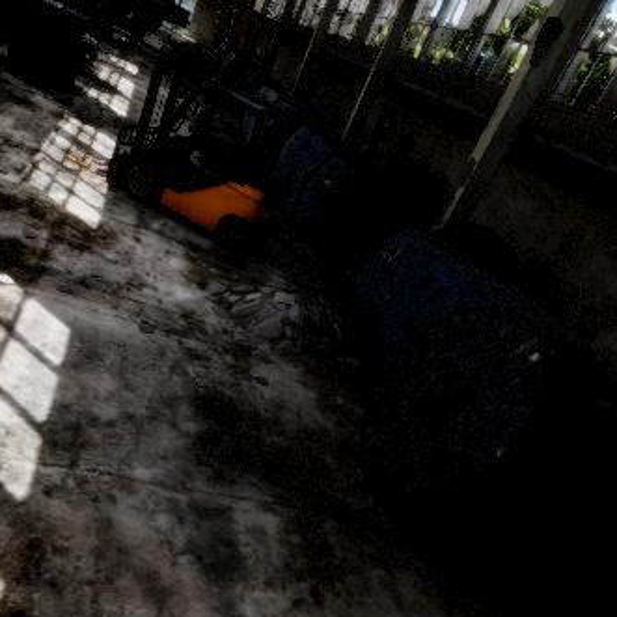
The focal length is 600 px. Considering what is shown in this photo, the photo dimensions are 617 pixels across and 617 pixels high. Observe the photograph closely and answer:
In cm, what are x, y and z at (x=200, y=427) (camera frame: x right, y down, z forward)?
(-105, 118, 569)

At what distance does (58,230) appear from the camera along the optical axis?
27.9 ft

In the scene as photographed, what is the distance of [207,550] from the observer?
14.1ft

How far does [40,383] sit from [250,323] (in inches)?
133

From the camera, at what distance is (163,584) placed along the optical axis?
386 cm

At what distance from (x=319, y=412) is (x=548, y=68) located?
9243mm

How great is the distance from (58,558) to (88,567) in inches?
7.8

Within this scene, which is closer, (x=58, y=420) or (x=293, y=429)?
(x=58, y=420)

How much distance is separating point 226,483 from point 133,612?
1612 millimetres

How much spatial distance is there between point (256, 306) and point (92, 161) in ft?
18.6

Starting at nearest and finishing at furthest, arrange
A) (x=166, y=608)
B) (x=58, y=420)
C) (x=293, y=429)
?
(x=166, y=608) → (x=58, y=420) → (x=293, y=429)

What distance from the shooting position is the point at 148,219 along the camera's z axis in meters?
10.5

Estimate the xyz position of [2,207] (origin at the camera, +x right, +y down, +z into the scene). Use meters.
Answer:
(-4.09, -1.27, 8.40)

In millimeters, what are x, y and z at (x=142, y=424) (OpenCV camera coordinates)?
(-1517, 1078, 5379)

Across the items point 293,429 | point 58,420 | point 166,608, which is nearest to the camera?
point 166,608

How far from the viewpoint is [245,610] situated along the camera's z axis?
3.92m

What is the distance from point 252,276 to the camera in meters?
10.2

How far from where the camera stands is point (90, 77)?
66.1 ft

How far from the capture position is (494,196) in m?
17.4

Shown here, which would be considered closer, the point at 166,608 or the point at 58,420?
the point at 166,608

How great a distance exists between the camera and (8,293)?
6.48 meters

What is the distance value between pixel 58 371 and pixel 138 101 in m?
16.4
